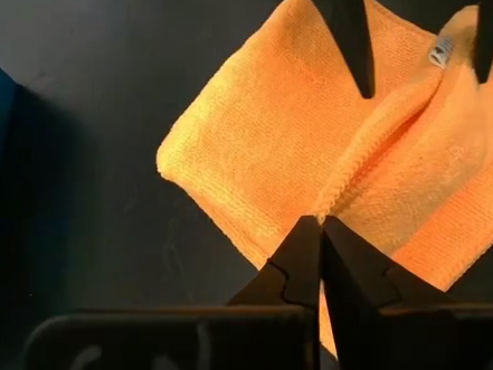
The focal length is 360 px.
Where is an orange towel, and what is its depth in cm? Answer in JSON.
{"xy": [419, 162], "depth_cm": 12.9}
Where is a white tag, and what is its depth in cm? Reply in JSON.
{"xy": [444, 55], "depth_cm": 14.9}
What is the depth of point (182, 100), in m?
0.246
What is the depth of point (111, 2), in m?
0.318
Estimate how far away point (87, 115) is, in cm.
26.7
